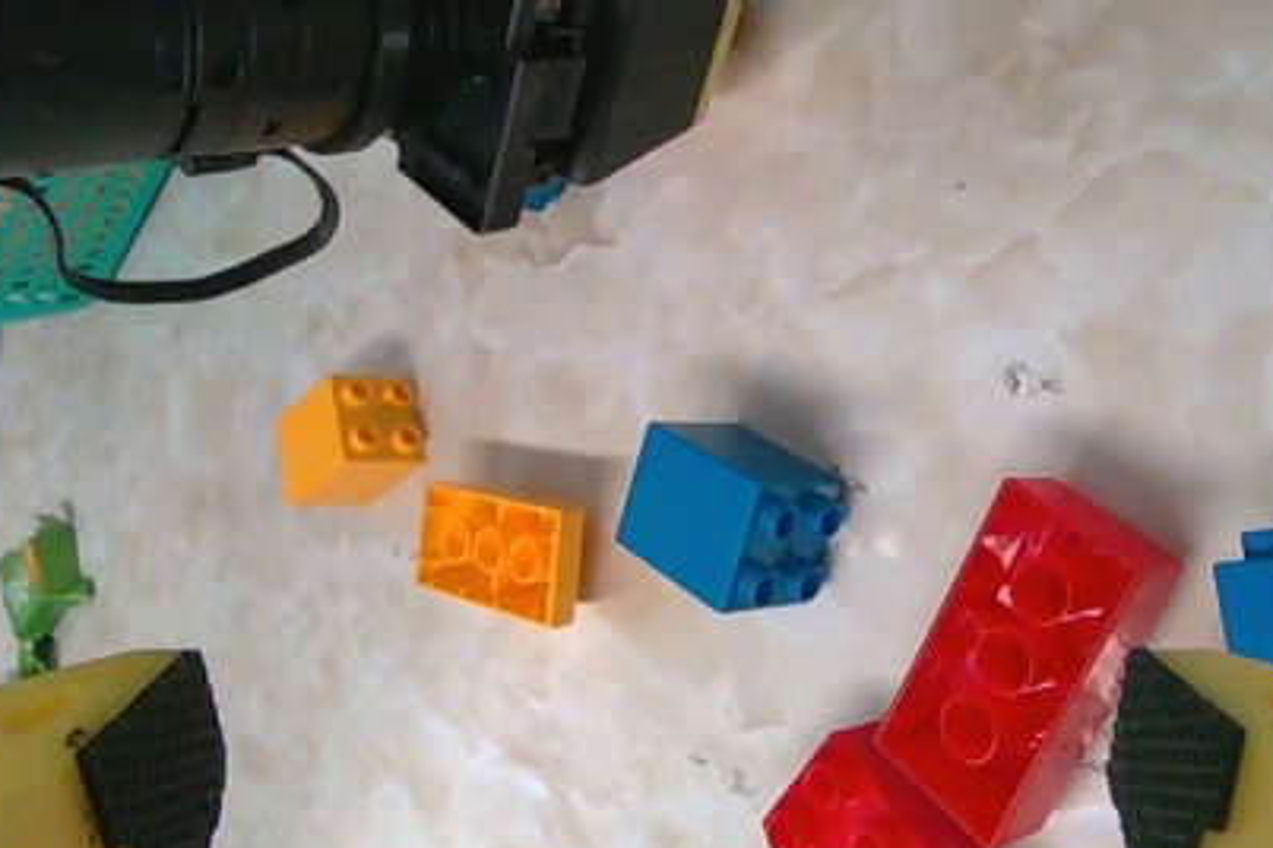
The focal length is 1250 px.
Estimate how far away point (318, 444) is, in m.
0.408
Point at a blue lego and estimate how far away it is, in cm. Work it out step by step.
Location: (729, 514)
Edges: (632, 486), (824, 550)
Size in the image = sqrt((824 - 632)^2 + (550 - 486)^2) = 202 px
Physical size ≈ 4.8 cm
Depth = focal length * physical size / size in the image = 1250 * 4.8 / 202 = 29.7 cm
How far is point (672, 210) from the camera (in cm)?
35.0
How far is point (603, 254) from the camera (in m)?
0.369
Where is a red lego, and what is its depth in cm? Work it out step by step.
Location: (1011, 688)
Edges: (948, 813), (1101, 511)
Size in the image = sqrt((1101 - 948)^2 + (813 - 511)^2) = 339 px
Physical size ≈ 6.6 cm
Depth = focal length * physical size / size in the image = 1250 * 6.6 / 339 = 24.3 cm
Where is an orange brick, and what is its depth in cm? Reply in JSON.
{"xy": [349, 435], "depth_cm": 40.0}
